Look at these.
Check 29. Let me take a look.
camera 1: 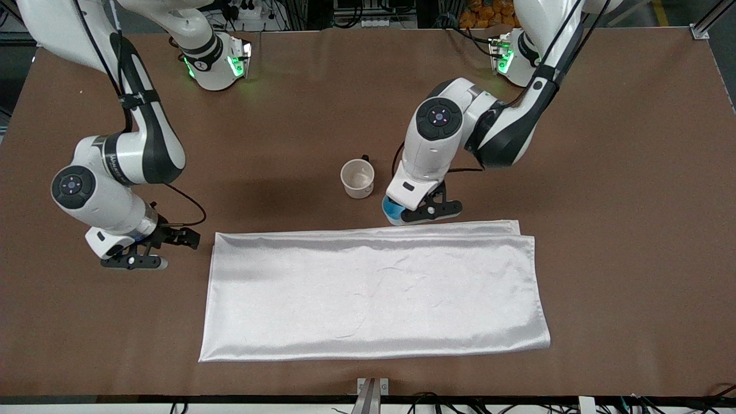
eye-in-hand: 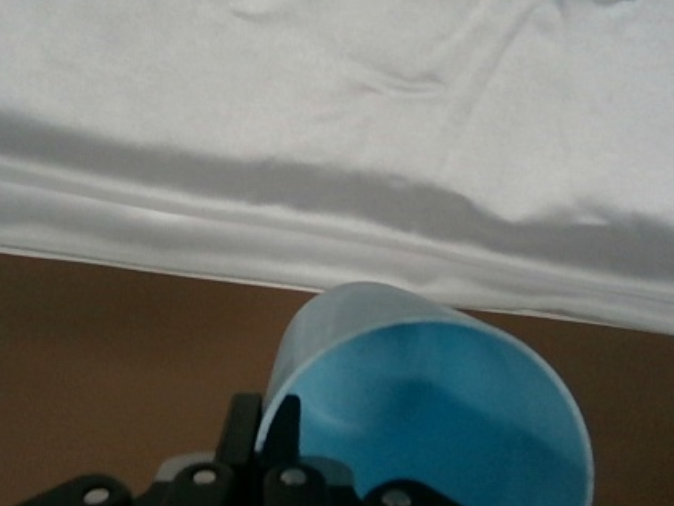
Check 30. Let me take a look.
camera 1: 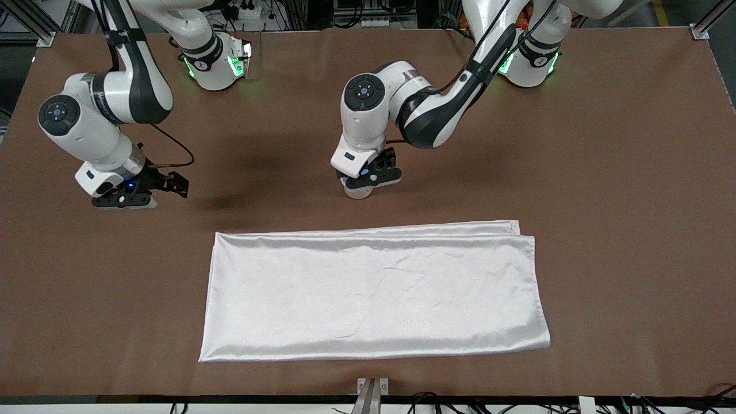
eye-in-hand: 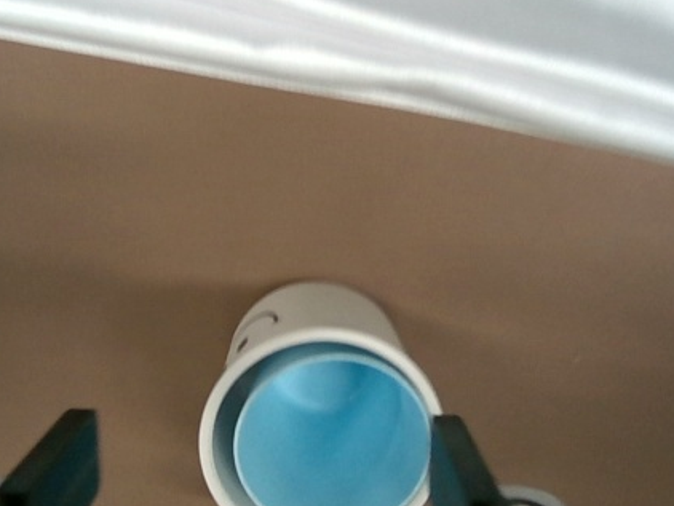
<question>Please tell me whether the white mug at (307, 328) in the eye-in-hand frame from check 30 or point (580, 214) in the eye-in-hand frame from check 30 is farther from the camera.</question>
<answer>I'd go with point (580, 214) in the eye-in-hand frame from check 30.</answer>
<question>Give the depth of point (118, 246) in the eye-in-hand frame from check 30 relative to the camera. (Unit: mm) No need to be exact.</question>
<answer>Roughly 301 millimeters from the viewpoint.</answer>
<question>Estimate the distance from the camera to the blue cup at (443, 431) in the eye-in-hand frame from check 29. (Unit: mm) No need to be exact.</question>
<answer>Around 198 millimeters.</answer>
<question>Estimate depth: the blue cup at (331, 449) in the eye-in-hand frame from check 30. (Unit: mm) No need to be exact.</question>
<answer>About 301 millimeters from the camera.</answer>
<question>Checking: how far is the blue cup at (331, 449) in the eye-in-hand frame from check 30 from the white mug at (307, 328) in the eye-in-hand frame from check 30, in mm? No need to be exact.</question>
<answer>Roughly 90 millimeters.</answer>
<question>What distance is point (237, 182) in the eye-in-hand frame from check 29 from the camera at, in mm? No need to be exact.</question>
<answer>Close to 336 millimeters.</answer>
